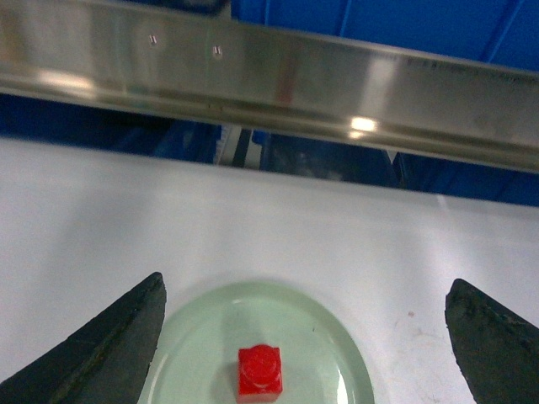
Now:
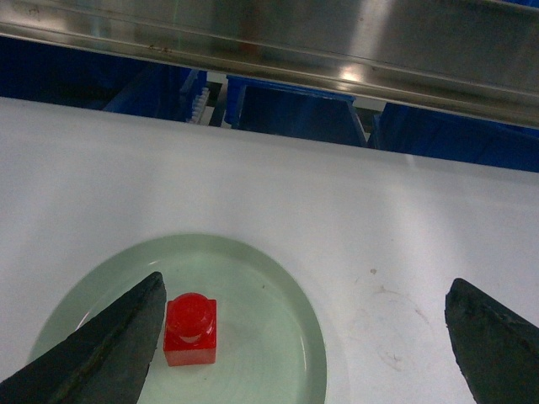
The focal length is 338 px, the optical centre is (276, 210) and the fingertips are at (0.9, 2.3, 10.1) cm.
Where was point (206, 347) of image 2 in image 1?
[273, 392]
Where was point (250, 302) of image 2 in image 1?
[303, 346]
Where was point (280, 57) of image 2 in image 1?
[306, 113]
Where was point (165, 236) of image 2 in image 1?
[224, 284]
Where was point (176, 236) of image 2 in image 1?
[235, 285]
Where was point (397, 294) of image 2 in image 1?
[433, 336]
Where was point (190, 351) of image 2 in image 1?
[260, 394]
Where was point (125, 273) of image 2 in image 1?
[193, 319]
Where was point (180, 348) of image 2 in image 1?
[252, 392]
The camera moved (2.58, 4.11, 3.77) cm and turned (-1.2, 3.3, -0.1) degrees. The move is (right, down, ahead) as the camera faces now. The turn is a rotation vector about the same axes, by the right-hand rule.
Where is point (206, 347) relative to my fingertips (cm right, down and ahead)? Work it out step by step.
In image 1: (273, 392)
Lens distortion: small
With the camera's turn undone = (273, 392) rotated by (1.2, -3.3, 0.1) degrees = (253, 383)
Parallax in x = 253 - 206 = 47 px
Pixels from centre = 253 - 276 = -23 px
Depth = (focal length × move right - pixels from centre × move ahead) / parallax = (338 × 2.58 - (-23) × 3.77) / 47 = (872.04 - (-86.71)) / 47 = 958.75 / 47 = 20.4 cm
Right of the camera = (x - centre x) × depth / focal length = (206 - 276) × 20.4 / 338 = -4.2 cm
Down from the camera = (y - centre y) × depth / focal length = (347 - 210) × 20.4 / 338 = 8.3 cm
Offset = (right, down, depth) - fingertips = (-4.2, 8.3, 20.4) - (0.9, 2.3, 10.1) = (-5.1, 6.0, 10.3) cm
Is that point where the fingertips would close? no
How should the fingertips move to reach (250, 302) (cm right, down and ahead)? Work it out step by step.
In image 1: (303, 346)
Lens distortion: small
With the camera's turn undone = (303, 346) rotated by (1.2, -3.3, 0.1) degrees = (283, 337)
Parallax in y = 337 - 302 = 35 px
Pixels from centre = 337 - 210 = 127 px
Depth = (focal length × move down - pixels from centre × move ahead) / parallax = (338 × 4.11 - 127 × 3.77) / 35 = (1389.18 - 478.79) / 35 = 910.39 / 35 = 26.0 cm
Right of the camera = (x - centre x) × depth / focal length = (250 - 276) × 26.0 / 338 = -2.0 cm
Down from the camera = (y - centre y) × depth / focal length = (302 - 210) × 26.0 / 338 = 7.1 cm
Offset = (right, down, depth) - fingertips = (-2.0, 7.1, 26.0) - (0.9, 2.3, 10.1) = (-2.9, 4.8, 15.9) cm
Is that point where the fingertips would close? no
